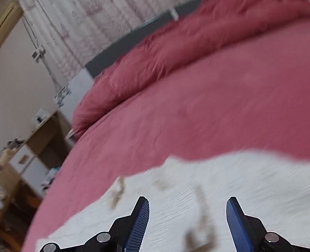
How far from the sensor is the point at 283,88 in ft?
0.978

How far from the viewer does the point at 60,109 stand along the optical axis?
186.4 centimetres

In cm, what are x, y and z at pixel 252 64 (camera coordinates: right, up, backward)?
(27.0, 19.0, -48.0)

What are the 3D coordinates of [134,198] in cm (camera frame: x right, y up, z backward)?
(-3.3, -10.6, -26.9)

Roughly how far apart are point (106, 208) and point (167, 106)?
345 millimetres

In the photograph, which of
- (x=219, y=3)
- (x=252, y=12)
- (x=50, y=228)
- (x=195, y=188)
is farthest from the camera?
(x=219, y=3)

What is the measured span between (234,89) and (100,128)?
616mm

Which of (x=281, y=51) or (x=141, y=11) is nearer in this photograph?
(x=281, y=51)

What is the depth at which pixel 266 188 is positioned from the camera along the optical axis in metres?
0.151

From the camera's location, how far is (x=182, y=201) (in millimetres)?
205

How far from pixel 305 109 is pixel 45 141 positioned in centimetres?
214.7

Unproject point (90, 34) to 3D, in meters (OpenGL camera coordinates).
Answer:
(-0.631, 0.866, -1.570)

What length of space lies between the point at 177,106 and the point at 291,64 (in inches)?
12.64

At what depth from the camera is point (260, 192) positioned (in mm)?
152

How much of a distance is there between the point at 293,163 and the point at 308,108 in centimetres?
13.9

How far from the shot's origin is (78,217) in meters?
0.310

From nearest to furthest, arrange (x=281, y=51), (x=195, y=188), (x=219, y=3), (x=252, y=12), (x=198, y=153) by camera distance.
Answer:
(x=195, y=188)
(x=198, y=153)
(x=281, y=51)
(x=252, y=12)
(x=219, y=3)

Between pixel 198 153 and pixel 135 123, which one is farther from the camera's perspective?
pixel 135 123

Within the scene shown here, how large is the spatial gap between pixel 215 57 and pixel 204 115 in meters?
0.500

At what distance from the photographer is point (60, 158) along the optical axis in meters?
2.166

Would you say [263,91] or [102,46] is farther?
[102,46]

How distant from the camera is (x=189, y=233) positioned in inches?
6.48

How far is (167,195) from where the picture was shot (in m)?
0.230
